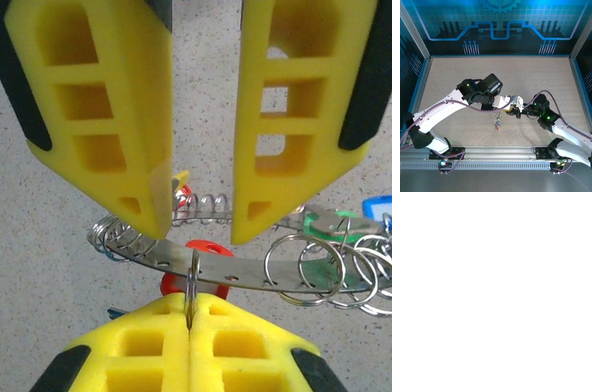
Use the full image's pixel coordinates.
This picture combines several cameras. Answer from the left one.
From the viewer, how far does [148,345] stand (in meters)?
0.07

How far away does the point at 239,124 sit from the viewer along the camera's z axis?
0.06m

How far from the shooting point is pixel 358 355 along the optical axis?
0.30 meters

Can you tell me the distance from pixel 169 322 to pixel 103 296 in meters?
0.34

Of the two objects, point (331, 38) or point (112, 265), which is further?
point (112, 265)

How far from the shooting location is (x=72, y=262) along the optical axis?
1.273ft

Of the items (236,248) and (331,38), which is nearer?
(331,38)

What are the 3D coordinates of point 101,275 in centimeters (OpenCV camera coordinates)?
(-11.5, 9.6, 37.8)

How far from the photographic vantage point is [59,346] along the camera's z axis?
412mm

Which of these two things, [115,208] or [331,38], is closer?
[331,38]

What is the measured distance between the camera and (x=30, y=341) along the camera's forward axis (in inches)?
16.76

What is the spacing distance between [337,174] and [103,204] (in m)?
0.05

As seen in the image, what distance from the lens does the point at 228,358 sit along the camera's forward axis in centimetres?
6.0

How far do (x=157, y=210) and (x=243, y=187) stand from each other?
2.2 cm

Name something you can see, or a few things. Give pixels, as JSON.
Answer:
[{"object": "green tag", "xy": [330, 221]}]

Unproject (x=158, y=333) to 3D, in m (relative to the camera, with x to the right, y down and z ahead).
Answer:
(-0.008, 0.030, 0.070)

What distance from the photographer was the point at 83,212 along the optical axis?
14.73 inches

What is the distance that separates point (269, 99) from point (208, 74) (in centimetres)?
6.5
